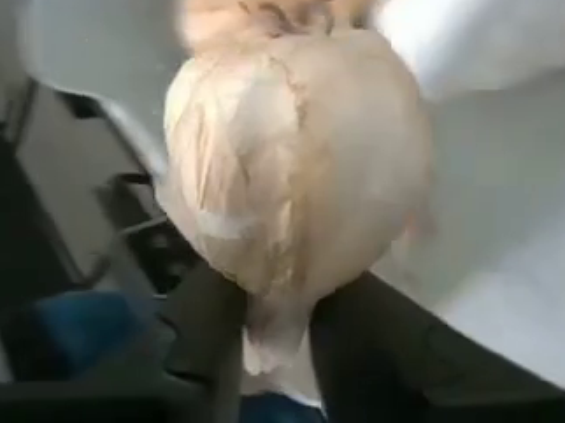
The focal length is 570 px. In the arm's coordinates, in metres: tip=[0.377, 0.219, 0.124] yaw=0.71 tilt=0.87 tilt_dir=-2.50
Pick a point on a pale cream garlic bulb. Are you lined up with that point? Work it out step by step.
Pale cream garlic bulb: pixel (295, 188)
Where the gripper would land if it went straight down: (542, 151)
Error right in the image ≈ 0.018 m (measured in the arm's xy plane; from this camera angle, the point appears left of the landing spot)
Error up in the image ≈ 0.024 m (measured in the arm's xy plane; from this camera angle, the point appears below the landing spot)
Image right, in the arm's axes = (cos(yaw), sin(yaw)) = (cos(0.71), sin(0.71)) = (0.758, 0.652)
Image up, in the arm's axes = (-sin(yaw), cos(yaw)) = (-0.652, 0.758)
Move = error right × image right + error up × image up = 0.018 × (0.758, 0.652) + 0.024 × (-0.652, 0.758) = (-0.002, 0.030) m
Goal = tip + move = (0.377, 0.219) + (-0.002, 0.030) = (0.375, 0.249) m
Distance to move = √((-0.002)² + 0.030²) = 0.030 m
Lined up (within 0.02 m)? 0.030 ≥ 0.02, so no
